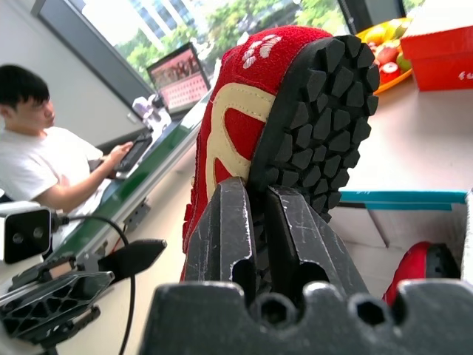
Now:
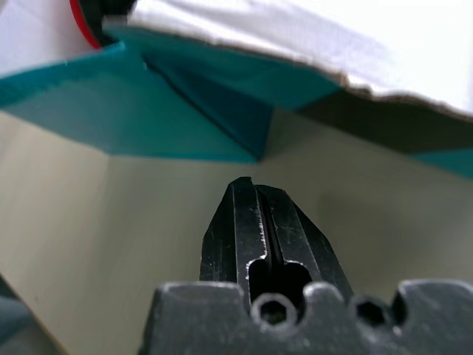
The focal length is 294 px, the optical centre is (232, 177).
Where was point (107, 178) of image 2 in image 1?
out of view
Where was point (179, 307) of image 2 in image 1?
on the gripper
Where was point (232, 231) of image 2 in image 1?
on the gripper
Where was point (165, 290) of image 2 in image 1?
on the gripper
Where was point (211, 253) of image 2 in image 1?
on the gripper
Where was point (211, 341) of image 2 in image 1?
on the gripper
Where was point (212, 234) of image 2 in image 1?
on the gripper
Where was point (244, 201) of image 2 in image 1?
on the gripper
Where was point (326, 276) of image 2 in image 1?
on the gripper
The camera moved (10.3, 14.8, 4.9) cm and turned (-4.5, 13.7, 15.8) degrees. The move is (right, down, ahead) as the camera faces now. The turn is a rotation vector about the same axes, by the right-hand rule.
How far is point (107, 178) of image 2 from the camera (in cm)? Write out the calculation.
In image 1: out of view, so can't triangulate
Depth by eye ~ 18.9 cm
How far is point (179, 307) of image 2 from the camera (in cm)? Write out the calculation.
In image 1: it moves with the camera, so can't triangulate
Depth by eye ~ 5.0 cm
